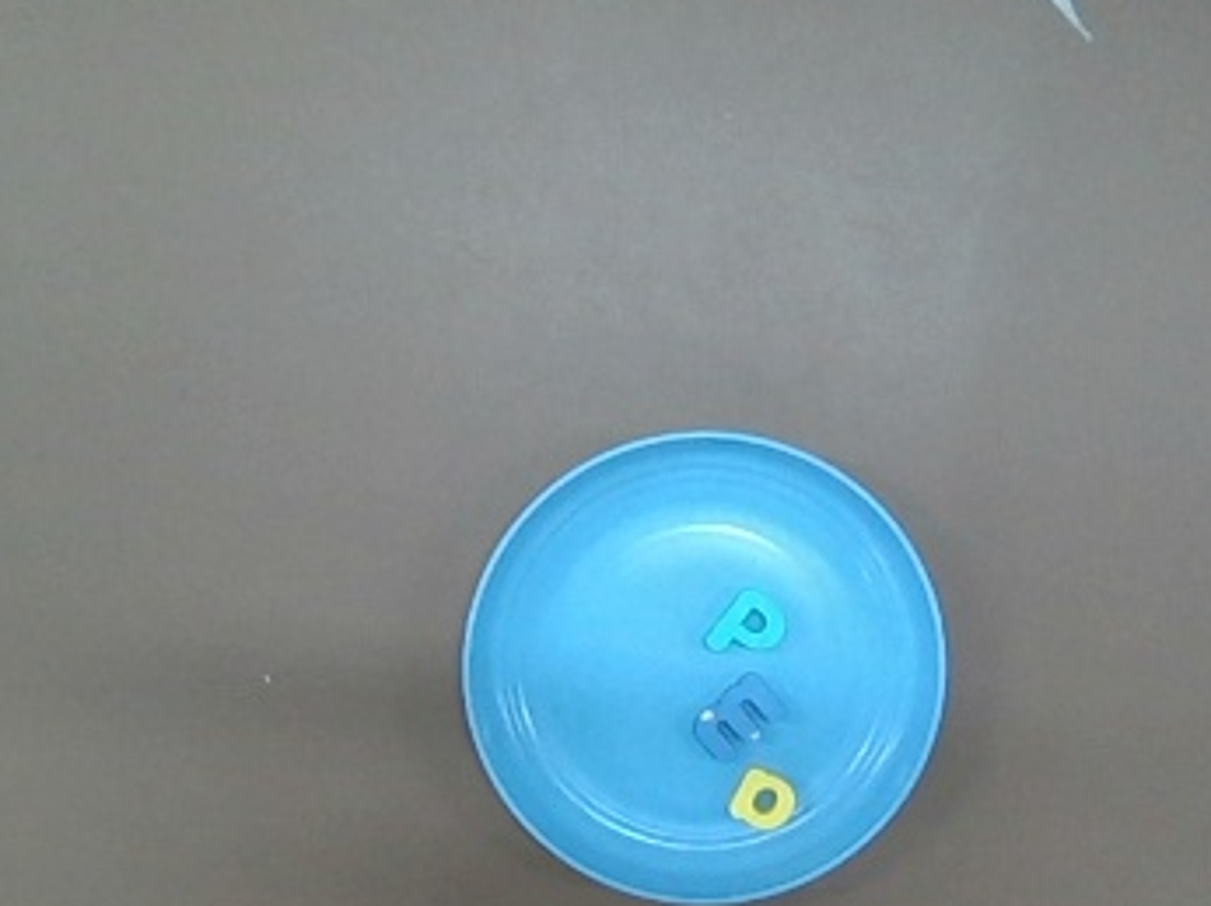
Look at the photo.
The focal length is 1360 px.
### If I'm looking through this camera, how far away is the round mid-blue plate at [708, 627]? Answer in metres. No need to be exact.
approx. 0.57 metres

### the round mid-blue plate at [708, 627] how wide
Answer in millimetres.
approx. 197 millimetres

